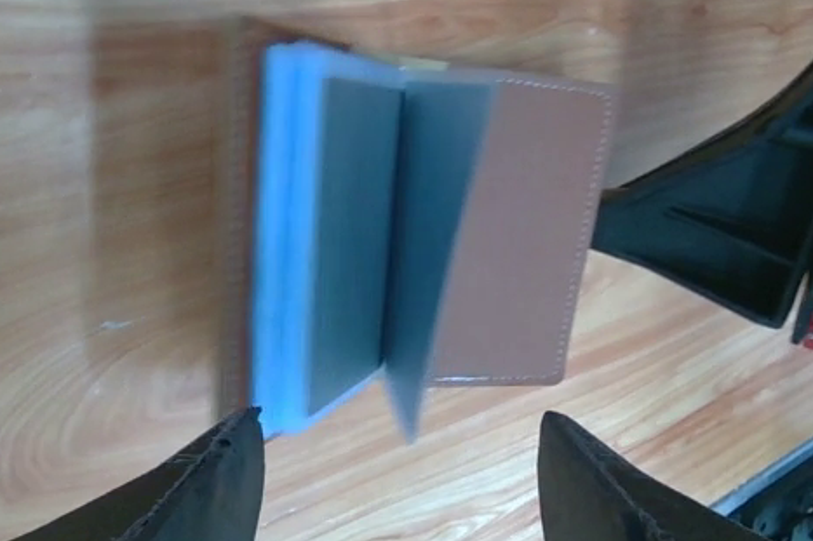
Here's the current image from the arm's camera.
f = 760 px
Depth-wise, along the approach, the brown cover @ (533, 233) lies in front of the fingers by 10 cm.
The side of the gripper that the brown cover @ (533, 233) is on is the right.
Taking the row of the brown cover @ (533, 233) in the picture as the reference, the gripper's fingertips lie below it.
